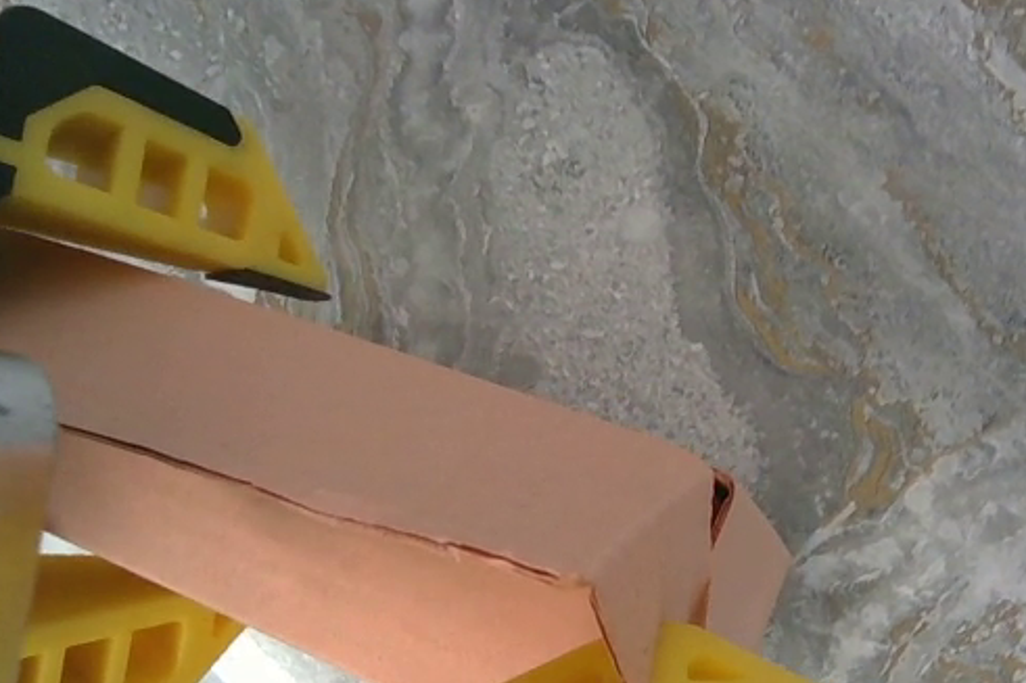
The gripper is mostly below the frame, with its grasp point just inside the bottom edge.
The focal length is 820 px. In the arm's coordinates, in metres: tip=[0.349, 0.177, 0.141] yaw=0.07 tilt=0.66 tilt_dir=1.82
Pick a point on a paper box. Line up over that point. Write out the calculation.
Paper box: at (473, 502)
Going straight down, the gripper lands at: (704, 598)
Offset right in the picture ≈ -0.015 m
Offset up in the picture ≈ 0.019 m
Picture right, in the arm's axes = (cos(yaw), sin(yaw)) = (cos(0.07), sin(0.07)) = (0.998, 0.070)
Picture up, in the arm's axes = (-sin(yaw), cos(yaw)) = (-0.070, 0.998)
Move = offset right × picture right + offset up × picture up = -0.015 × (0.998, 0.070) + 0.019 × (-0.070, 0.998) = (-0.016, 0.018) m
New position = tip + move = (0.349, 0.177) + (-0.016, 0.018) = (0.333, 0.195) m
Distance to move = √((-0.016)² + 0.018²) = 0.024 m
Already lined up (within 0.02 m)? 0.024 ≥ 0.02, so no
